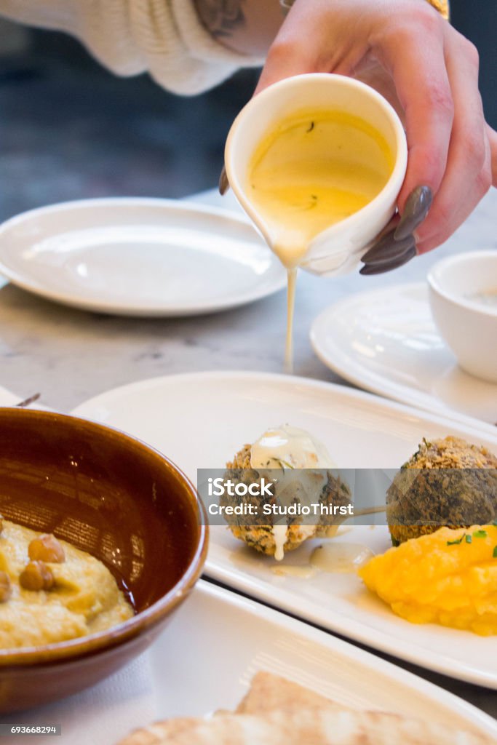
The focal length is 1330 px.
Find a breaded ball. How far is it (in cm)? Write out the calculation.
Position in the image: (266, 532)
Opposite edges: (223, 499), (330, 520)
Apparent size = √((330 − 223)² + (520 − 499)²) = 109 px
Actual size ≈ 4.0 cm
Distance from the camera = focal length × actual size / apparent size = 1330 × 4.0 / 109 = 48.8 cm
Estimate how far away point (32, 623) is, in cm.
40.0
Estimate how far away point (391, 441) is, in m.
0.569
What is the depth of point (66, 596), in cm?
41.6
